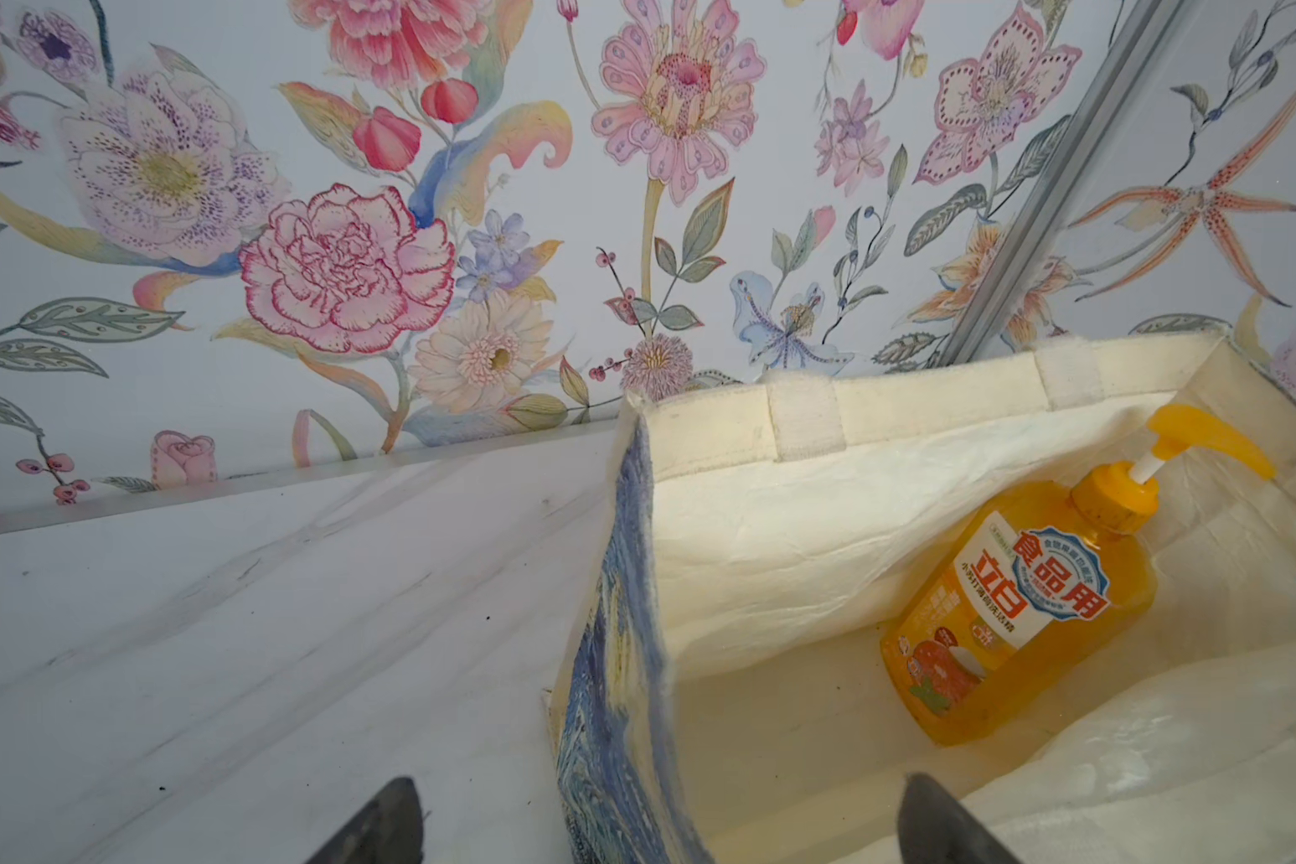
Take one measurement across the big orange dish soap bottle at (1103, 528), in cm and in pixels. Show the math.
Physical span ≈ 25.5 cm
Edges: (897, 688), (1233, 428)
Span in the image = sqrt((1233 - 897)^2 + (688 - 428)^2) = 425 px
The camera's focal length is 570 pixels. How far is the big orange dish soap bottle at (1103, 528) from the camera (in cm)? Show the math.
Distance = focal length * physical span / span in the image = 570 * 25.5 / 425 = 34.2 cm
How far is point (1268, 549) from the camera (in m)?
0.28
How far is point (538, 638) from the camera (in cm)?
43.8
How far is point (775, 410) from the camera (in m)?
0.22
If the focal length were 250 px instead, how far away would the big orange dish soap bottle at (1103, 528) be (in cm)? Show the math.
Distance = focal length * physical span / span in the image = 250 * 25.5 / 425 = 15.0 cm
